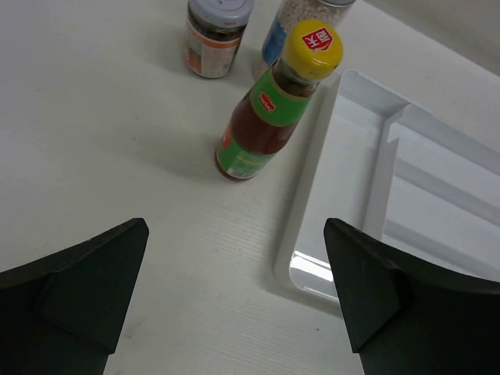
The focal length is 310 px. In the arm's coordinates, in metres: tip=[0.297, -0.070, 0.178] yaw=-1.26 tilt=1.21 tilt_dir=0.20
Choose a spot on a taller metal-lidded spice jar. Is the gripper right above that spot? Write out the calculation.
Taller metal-lidded spice jar: at (216, 23)
Going straight down, the gripper lands at: (190, 257)
Gap right in the picture ≈ 0.000 m
Gap up in the picture ≈ 0.203 m
Picture right, in the arm's axes = (cos(yaw), sin(yaw)) = (cos(-1.26), sin(-1.26)) = (0.306, -0.952)
Picture up, in the arm's axes = (-sin(yaw), cos(yaw)) = (0.952, 0.306)
Move = gap right * picture right + gap up * picture up = 0.000 * (0.306, -0.952) + 0.203 * (0.952, 0.306) = (0.193, 0.062) m
Goal = tip + move = (0.297, -0.070) + (0.193, 0.062) = (0.490, -0.008) m
Distance to move = sqrt(0.193^2 + 0.062^2) = 0.203 m
Lined up (within 0.02 m)? 0.203 >= 0.02, so no
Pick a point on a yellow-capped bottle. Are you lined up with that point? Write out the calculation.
Yellow-capped bottle: at (264, 120)
Going straight down, the gripper lands at: (190, 257)
Gap right in the picture ≈ 0.032 m
Gap up in the picture ≈ 0.085 m
Picture right, in the arm's axes = (cos(yaw), sin(yaw)) = (cos(-1.26), sin(-1.26)) = (0.306, -0.952)
Picture up, in the arm's axes = (-sin(yaw), cos(yaw)) = (0.952, 0.306)
Move = gap right * picture right + gap up * picture up = 0.032 * (0.306, -0.952) + 0.085 * (0.952, 0.306) = (0.091, -0.004) m
Goal = tip + move = (0.297, -0.070) + (0.091, -0.004) = (0.388, -0.074) m
Distance to move = sqrt(0.091^2 + (-0.004)^2) = 0.091 m
Lined up (within 0.02 m)? 0.091 >= 0.02, so no
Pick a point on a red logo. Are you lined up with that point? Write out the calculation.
Red logo: at (318, 41)
Going straight down, the gripper lands at: (190, 257)
Gap right in the picture ≈ 0.039 m
Gap up in the picture ≈ 0.100 m
Picture right, in the arm's axes = (cos(yaw), sin(yaw)) = (cos(-1.26), sin(-1.26)) = (0.306, -0.952)
Picture up, in the arm's axes = (-sin(yaw), cos(yaw)) = (0.952, 0.306)
Move = gap right * picture right + gap up * picture up = 0.039 * (0.306, -0.952) + 0.100 * (0.952, 0.306) = (0.107, -0.007) m
Goal = tip + move = (0.297, -0.070) + (0.107, -0.007) = (0.404, -0.077) m
Distance to move = sqrt(0.107^2 + (-0.007)^2) = 0.107 m
Lined up (within 0.02 m)? 0.107 >= 0.02, so no
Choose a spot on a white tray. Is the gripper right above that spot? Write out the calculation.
White tray: at (362, 108)
Going straight down, the gripper lands at: (190, 257)
Gap right in the picture ≈ 0.216 m
Gap up in the picture ≈ 0.202 m
Picture right, in the arm's axes = (cos(yaw), sin(yaw)) = (cos(-1.26), sin(-1.26)) = (0.306, -0.952)
Picture up, in the arm's axes = (-sin(yaw), cos(yaw)) = (0.952, 0.306)
Move = gap right * picture right + gap up * picture up = 0.216 * (0.306, -0.952) + 0.202 * (0.952, 0.306) = (0.258, -0.144) m
Goal = tip + move = (0.297, -0.070) + (0.258, -0.144) = (0.555, -0.214) m
Distance to move = sqrt(0.258^2 + (-0.144)^2) = 0.295 m
Lined up (within 0.02 m)? 0.295 >= 0.02, so no
